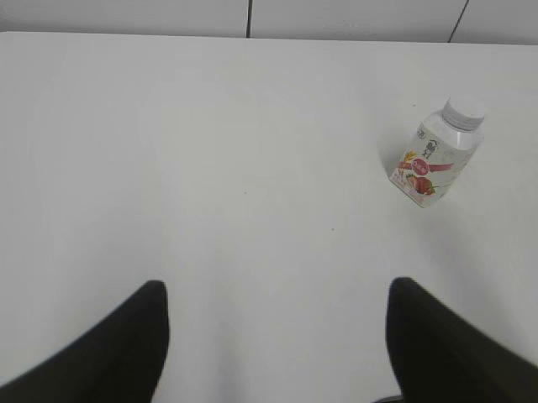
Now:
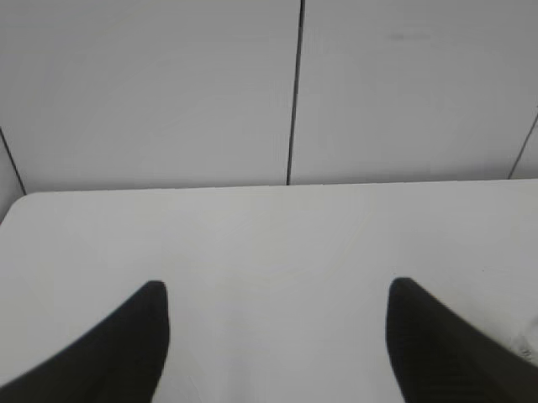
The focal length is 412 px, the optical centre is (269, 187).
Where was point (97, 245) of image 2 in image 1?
[68, 73]
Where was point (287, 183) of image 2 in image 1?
[248, 36]
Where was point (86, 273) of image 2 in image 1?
[60, 92]
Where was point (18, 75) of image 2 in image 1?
out of view
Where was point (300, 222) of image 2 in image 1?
[257, 66]
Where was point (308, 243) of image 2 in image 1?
[262, 82]
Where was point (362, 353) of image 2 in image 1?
[300, 154]
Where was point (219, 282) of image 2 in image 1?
[183, 105]
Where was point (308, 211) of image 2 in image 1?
[264, 58]
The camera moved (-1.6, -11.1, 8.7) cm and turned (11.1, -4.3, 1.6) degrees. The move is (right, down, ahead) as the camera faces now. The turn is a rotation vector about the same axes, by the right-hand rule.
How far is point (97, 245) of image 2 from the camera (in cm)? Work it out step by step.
Same point in image 1: (68, 73)
Lens distortion: small
With the camera's turn undone = (68, 73) rotated by (-11.1, 4.3, -1.6) degrees = (109, 163)
Disparity in y = 163 − 245 = -82 px
Pixels from centre = 163 − 187 = -24 px
Depth = (focal length × move down − pixels from centre × move ahead) ÷ disparity = (412 × (-11.1) − (-24) × 8.7) ÷ (-82) = (-4573.2 − (-208.8)) ÷ (-82) = -4364.4 ÷ (-82) = 53.2 cm
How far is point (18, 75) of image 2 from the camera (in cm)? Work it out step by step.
Same point in image 1: out of view, so can't triangulate
Depth by eye ≈ 53.1 cm
